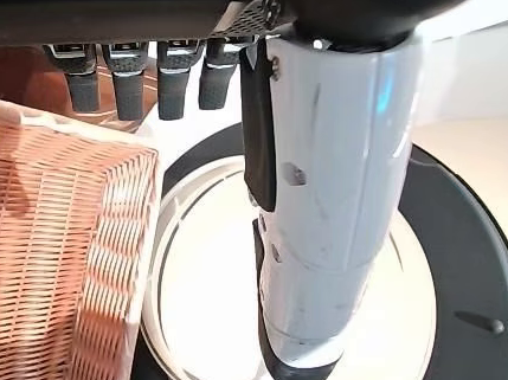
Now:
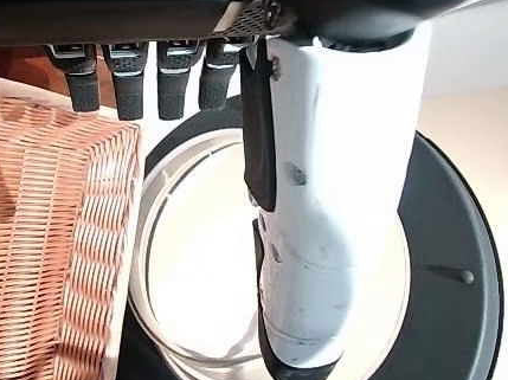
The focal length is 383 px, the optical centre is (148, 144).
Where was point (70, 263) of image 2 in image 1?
[83, 286]
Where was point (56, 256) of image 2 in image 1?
[69, 279]
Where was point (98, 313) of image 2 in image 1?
[110, 340]
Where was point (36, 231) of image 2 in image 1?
[51, 248]
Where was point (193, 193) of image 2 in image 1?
[209, 218]
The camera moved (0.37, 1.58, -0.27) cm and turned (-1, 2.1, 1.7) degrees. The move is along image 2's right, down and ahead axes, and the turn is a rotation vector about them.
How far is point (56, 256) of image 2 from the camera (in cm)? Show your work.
Match in image 1: (69, 279)
Lens distortion: small
With the camera's turn undone = (69, 279) rotated by (1, -2.1, -1.7) degrees = (59, 275)
Disparity in y = 275 - 256 = 19 px
Pixels from centre = 275 - 144 = 131 px
Depth = (focal length * move down - pixels from centre * move ahead) / disparity = (383 * 1.58 - 131 * (-0.27)) / 19 = (605.14 - (-35.37)) / 19 = 640.51 / 19 = 33.7 cm
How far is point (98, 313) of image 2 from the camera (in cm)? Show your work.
Match in image 1: (110, 340)
Lens distortion: small
With the camera's turn undone = (110, 340) rotated by (1, -2.1, -1.7) degrees = (102, 334)
Disparity in y = 334 - 313 = 21 px
Pixels from centre = 334 - 144 = 190 px
Depth = (focal length * move down - pixels from centre * move ahead) / disparity = (383 * 1.58 - 190 * (-0.27)) / 21 = (605.14 - (-51.3)) / 21 = 656.44 / 21 = 31.3 cm
